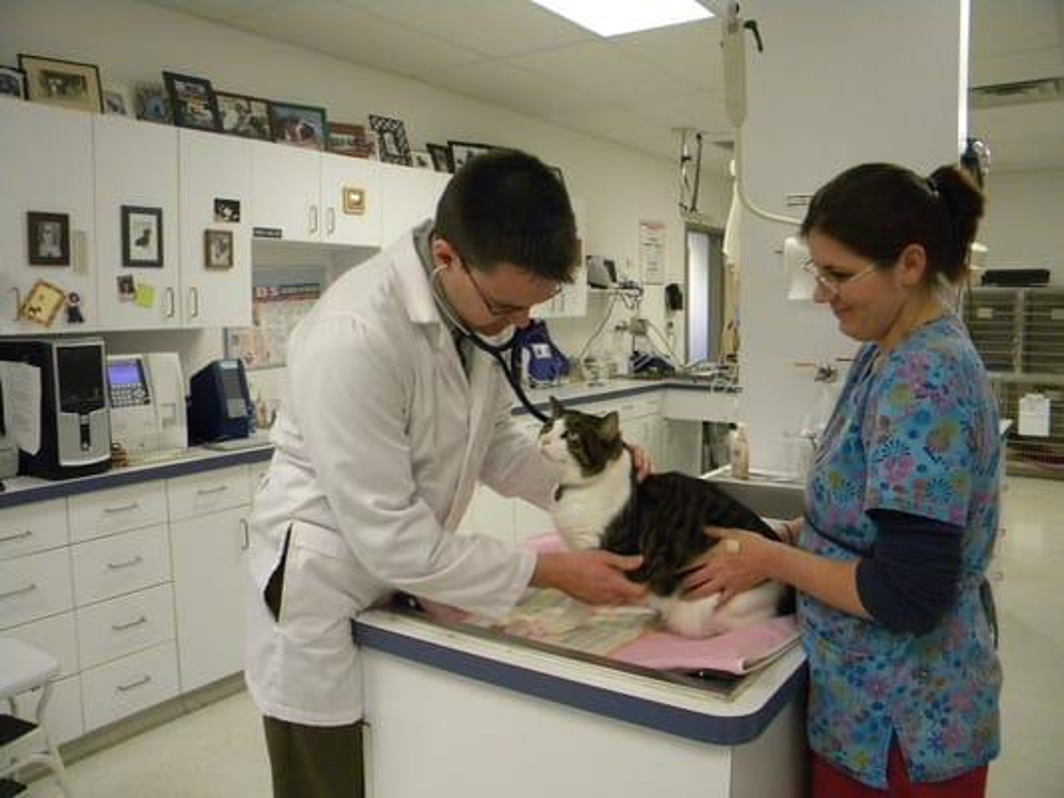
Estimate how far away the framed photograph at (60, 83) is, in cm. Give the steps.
Endpoints: (23, 77), (102, 89)
Physical span: about 28.5 cm
Span in pixels = sqrt((102 - 23)^2 + (89 - 77)^2) = 80 px
Focal length: about 830 px
Distance = focal length * physical span / span in pixels = 830 * 28.5 / 80 = 295.7 cm
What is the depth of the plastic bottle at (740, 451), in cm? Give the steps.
Endpoints: (738, 423), (740, 479)
Physical span: about 15.5 cm
Span in pixels = sqrt((740 - 738)^2 + (479 - 423)^2) = 56 px
Distance = focal length * physical span / span in pixels = 830 * 15.5 / 56 = 229.7 cm
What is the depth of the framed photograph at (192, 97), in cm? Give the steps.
Endpoints: (192, 76), (192, 129)
Physical span: about 21.5 cm
Span in pixels = 129 - 76 = 53 px
Distance = focal length * physical span / span in pixels = 830 * 21.5 / 53 = 336.7 cm
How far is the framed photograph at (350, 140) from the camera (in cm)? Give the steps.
Endpoints: (326, 139), (374, 144)
Physical span: about 23.8 cm
Span in pixels = sqrt((374 - 326)^2 + (144 - 139)^2) = 48 px
Distance = focal length * physical span / span in pixels = 830 * 23.8 / 48 = 411.5 cm
